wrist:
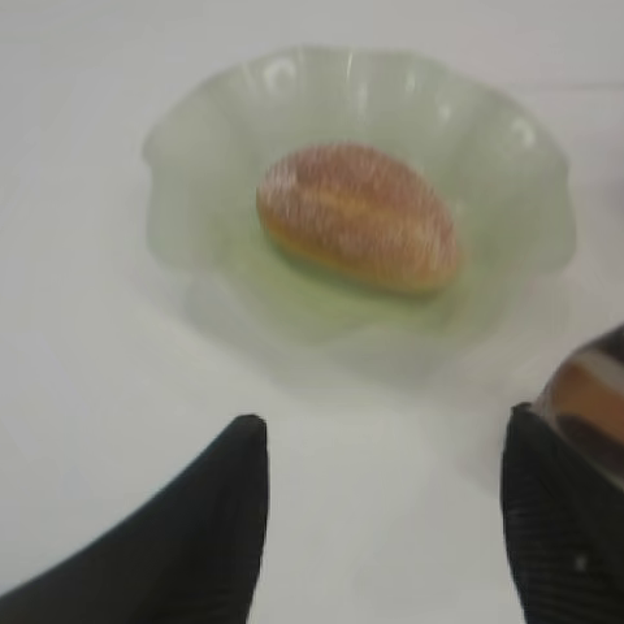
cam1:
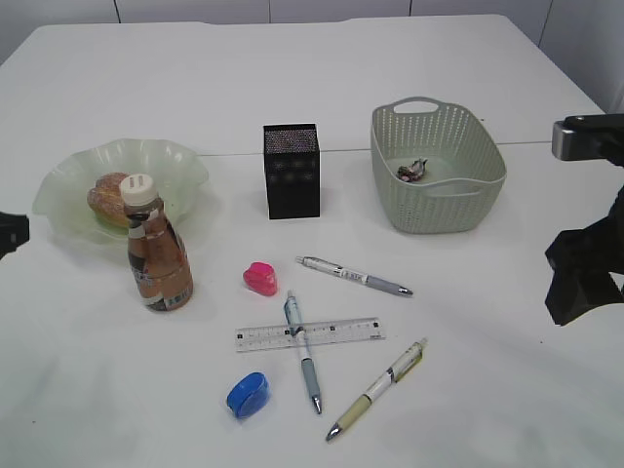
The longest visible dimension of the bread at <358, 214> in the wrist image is 104 mm.
